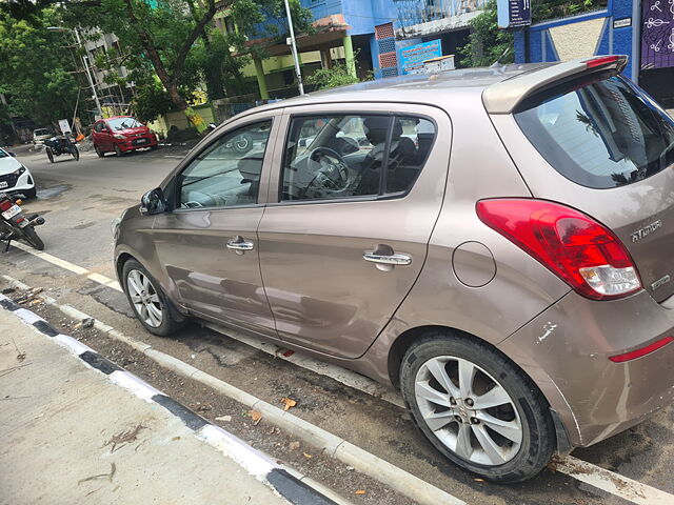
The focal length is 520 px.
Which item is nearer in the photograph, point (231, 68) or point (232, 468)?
point (232, 468)

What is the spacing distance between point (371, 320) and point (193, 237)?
150 centimetres

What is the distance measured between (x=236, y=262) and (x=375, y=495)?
1.51 metres

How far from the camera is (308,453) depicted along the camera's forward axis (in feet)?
9.00

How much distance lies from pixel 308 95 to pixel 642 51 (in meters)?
11.9

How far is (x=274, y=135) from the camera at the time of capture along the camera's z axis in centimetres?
290

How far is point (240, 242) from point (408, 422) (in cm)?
140

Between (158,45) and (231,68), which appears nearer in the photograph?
(158,45)

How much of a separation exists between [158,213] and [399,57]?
21180 millimetres

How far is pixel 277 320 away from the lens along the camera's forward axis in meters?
3.05

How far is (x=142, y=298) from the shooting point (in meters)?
4.29

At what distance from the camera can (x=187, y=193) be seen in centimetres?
359

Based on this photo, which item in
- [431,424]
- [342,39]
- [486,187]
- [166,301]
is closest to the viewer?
[486,187]

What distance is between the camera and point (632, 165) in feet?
7.06

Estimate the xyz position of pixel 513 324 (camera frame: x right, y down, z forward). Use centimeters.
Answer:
(67, 28, 198)

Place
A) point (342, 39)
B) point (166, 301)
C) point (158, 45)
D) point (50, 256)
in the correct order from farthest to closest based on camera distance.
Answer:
point (342, 39) → point (158, 45) → point (50, 256) → point (166, 301)

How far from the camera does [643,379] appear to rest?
1.98 meters

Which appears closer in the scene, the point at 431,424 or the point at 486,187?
the point at 486,187

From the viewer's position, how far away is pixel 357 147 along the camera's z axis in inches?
104

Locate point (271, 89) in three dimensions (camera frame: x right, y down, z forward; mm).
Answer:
(-3901, -9643, 30719)

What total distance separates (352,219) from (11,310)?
432 centimetres

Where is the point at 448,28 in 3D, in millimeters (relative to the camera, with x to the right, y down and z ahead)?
(4371, -8804, 20391)

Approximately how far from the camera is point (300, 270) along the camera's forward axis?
107 inches
